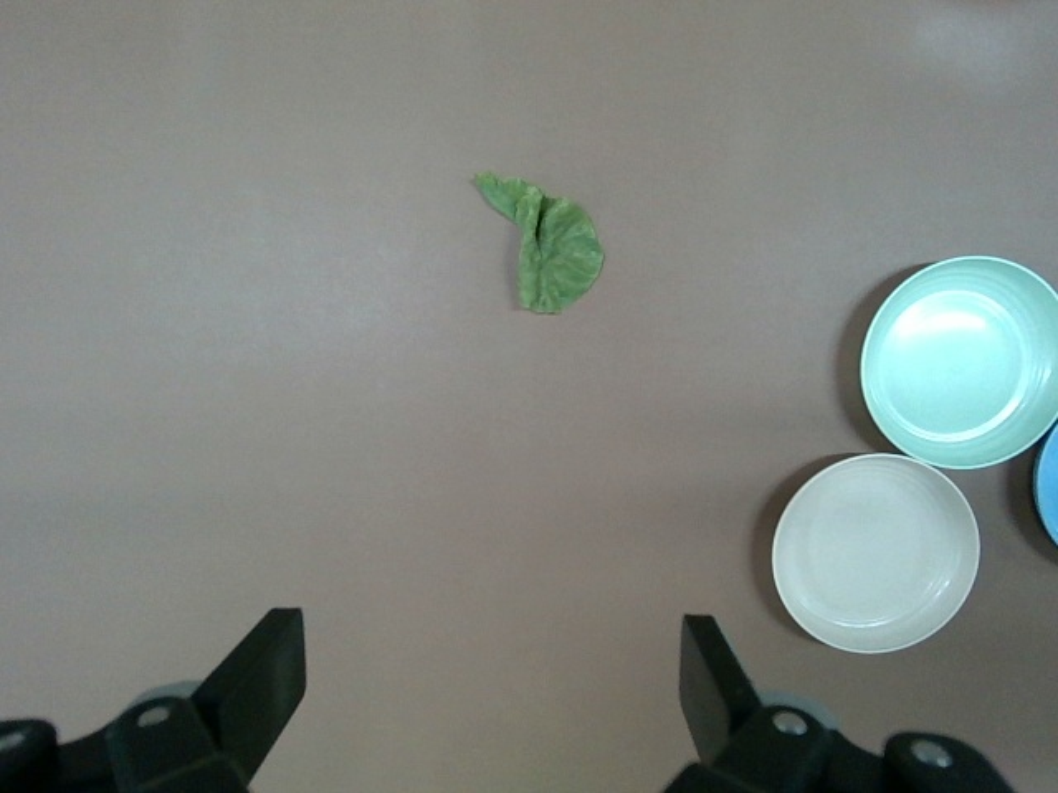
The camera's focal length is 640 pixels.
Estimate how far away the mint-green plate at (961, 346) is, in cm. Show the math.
Physical size ≈ 19.6 cm
Edge pixels: (959, 258), (959, 468)
Size in pixels = 468 - 258 = 210 px
Depth = focal length · physical size / size in pixels = 640 · 19.6 / 210 = 59.7 cm
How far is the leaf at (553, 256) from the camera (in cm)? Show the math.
Physical size ≈ 11.9 cm
Edge pixels: (526, 182), (571, 303)
Size in pixels = √((571 - 526)² + (303 - 182)²) = 129 px
Depth = focal length · physical size / size in pixels = 640 · 11.9 / 129 = 59.0 cm
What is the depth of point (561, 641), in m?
0.647
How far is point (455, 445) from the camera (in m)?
0.630
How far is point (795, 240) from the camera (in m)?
0.605
